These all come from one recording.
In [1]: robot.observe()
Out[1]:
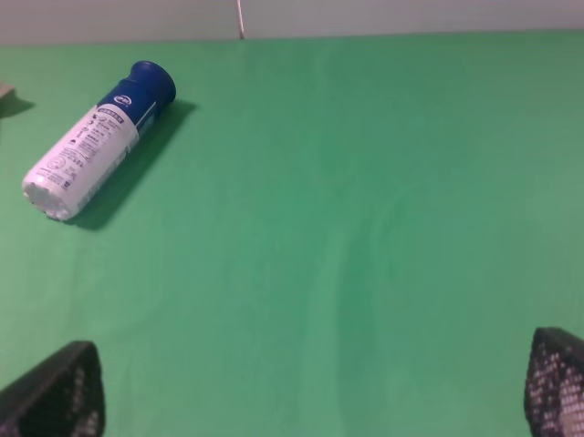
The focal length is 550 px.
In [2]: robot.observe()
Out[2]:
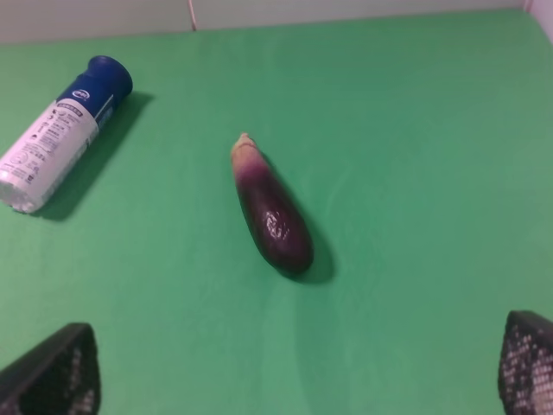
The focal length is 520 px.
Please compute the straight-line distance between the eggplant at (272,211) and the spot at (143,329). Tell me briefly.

Roughly 12.9 centimetres.

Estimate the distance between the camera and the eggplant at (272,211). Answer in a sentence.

The eggplant at (272,211) sits about 40.0 centimetres away.

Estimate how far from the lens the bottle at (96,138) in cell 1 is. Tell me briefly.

Roughly 46.3 centimetres from the viewpoint.

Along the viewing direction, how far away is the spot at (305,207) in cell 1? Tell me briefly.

Roughly 46.6 centimetres from the viewpoint.

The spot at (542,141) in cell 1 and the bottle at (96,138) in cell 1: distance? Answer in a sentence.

That's roughly 39.8 centimetres.

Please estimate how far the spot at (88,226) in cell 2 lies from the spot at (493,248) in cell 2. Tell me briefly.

Close to 33.4 centimetres.

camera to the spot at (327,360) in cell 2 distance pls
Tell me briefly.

Looks like 35.9 centimetres.

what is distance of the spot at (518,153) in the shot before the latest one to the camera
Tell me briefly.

Around 50.1 centimetres.

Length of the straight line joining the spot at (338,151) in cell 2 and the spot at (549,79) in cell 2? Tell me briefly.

Close to 24.9 centimetres.

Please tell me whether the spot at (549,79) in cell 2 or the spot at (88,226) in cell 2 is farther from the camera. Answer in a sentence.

I'd go with the spot at (549,79) in cell 2.

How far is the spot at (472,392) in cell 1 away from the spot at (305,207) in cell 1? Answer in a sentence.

I get 19.5 centimetres.

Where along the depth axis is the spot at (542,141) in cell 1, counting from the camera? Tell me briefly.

51.1 centimetres or so.

